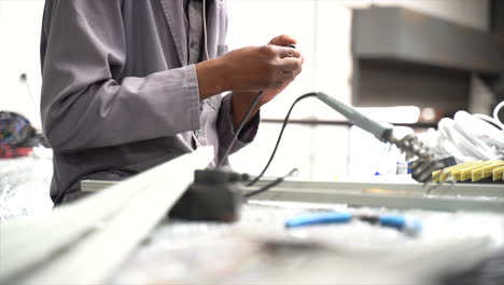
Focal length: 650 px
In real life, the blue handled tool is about 15 centimeters long.
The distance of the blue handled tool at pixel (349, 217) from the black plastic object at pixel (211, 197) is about 16 centimeters.
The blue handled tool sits 72 centimeters from the camera.
